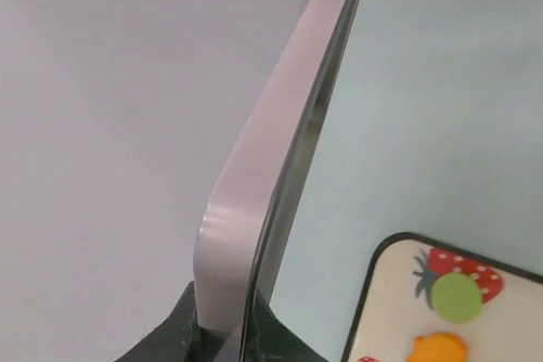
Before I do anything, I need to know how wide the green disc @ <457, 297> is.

About 4.2 cm.

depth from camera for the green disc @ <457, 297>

About 37.2 cm.

